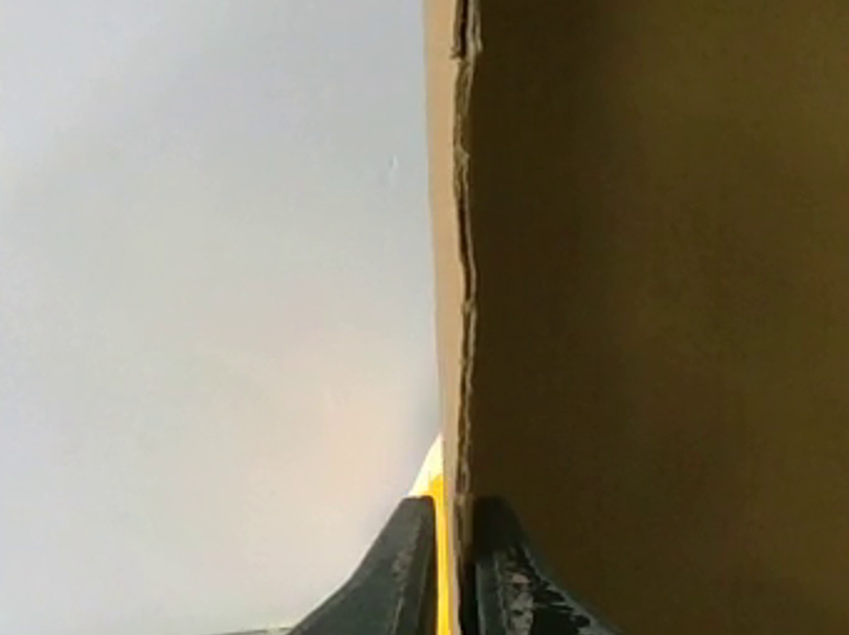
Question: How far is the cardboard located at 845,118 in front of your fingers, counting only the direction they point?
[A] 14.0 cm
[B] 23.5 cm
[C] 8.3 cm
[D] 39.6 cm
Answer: [C] 8.3 cm

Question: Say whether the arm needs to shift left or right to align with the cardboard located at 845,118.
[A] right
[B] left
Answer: [A] right

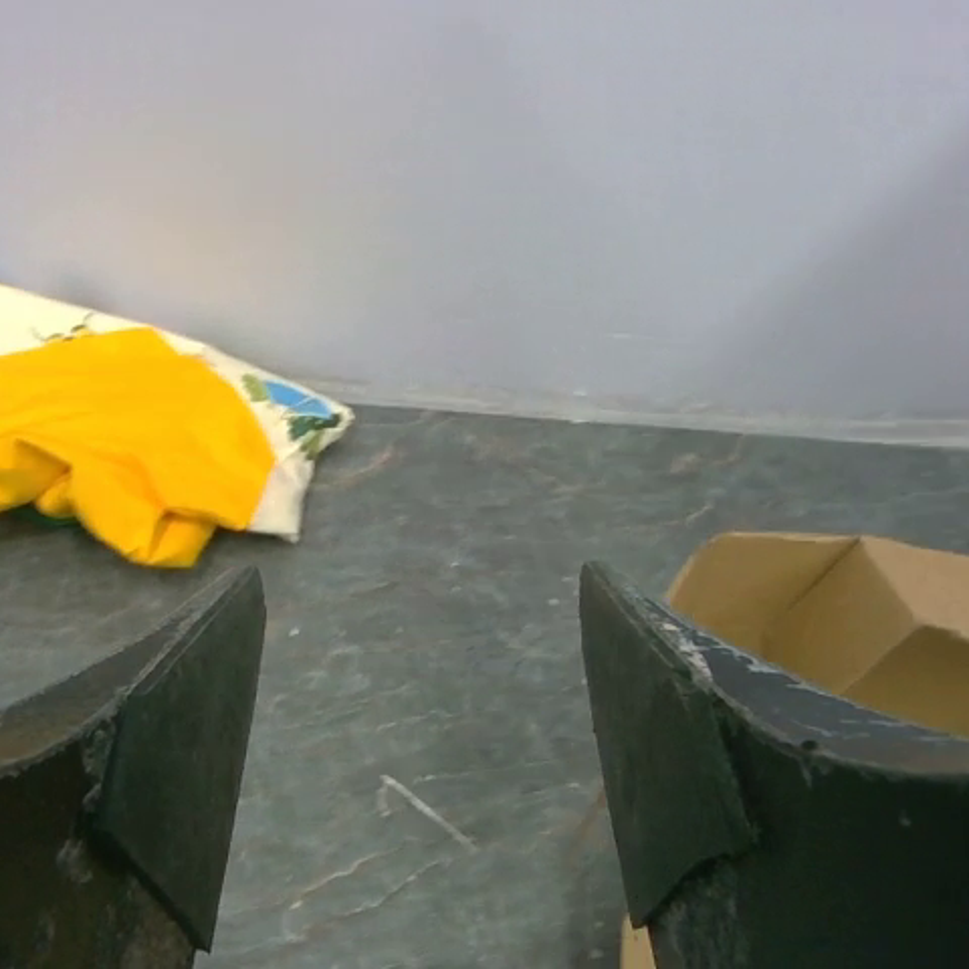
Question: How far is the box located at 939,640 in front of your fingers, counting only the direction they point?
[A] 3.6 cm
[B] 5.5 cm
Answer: [B] 5.5 cm

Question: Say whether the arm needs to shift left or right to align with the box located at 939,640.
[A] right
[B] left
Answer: [A] right

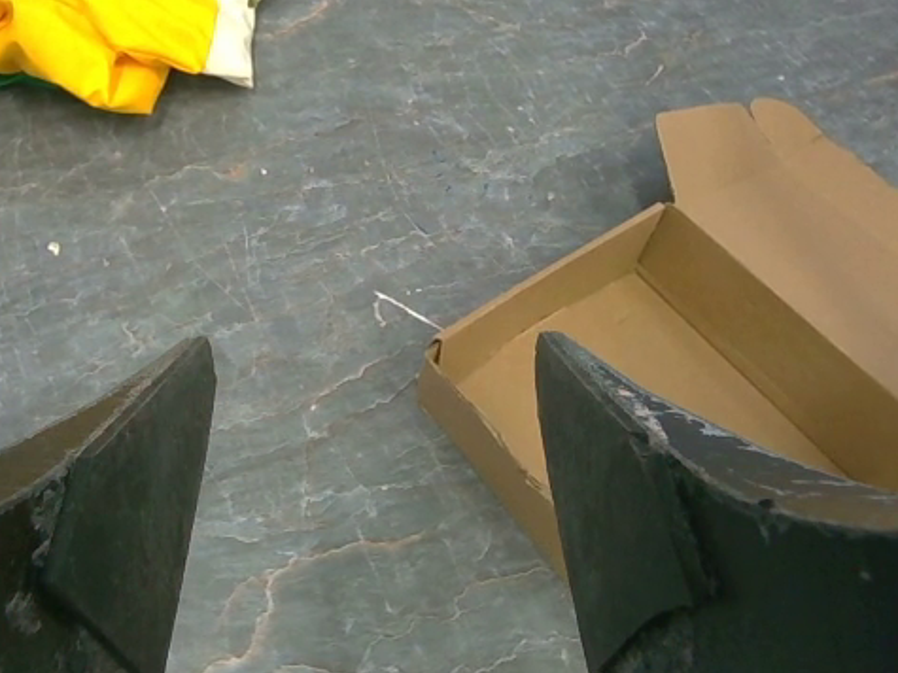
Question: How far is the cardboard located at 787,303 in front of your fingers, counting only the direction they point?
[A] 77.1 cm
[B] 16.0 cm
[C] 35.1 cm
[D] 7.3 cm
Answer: [B] 16.0 cm

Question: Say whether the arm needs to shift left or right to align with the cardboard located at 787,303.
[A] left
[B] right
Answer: [B] right

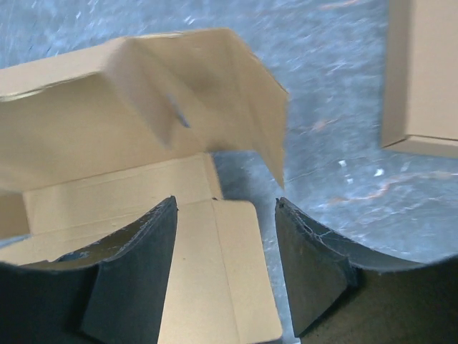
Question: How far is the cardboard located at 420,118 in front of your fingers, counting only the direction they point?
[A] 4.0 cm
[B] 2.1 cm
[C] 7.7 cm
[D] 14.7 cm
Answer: [D] 14.7 cm

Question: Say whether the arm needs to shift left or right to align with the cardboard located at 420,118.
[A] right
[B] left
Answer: [A] right

